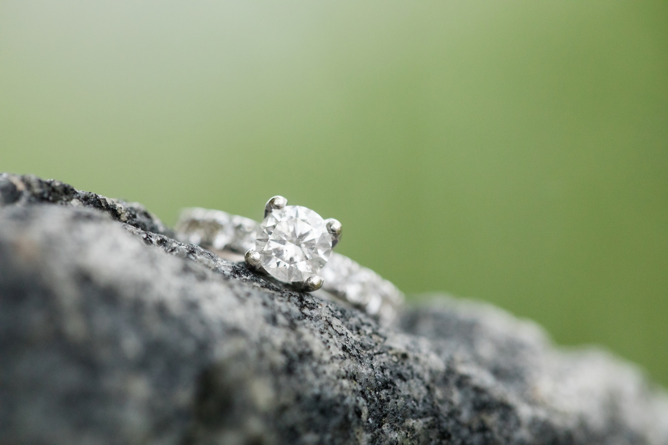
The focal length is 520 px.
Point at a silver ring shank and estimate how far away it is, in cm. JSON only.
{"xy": [334, 273], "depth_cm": 4.4}
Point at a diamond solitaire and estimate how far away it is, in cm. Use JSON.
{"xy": [293, 243], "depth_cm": 3.9}
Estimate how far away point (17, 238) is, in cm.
2.3
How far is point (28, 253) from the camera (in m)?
0.023
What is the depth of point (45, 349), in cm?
2.3
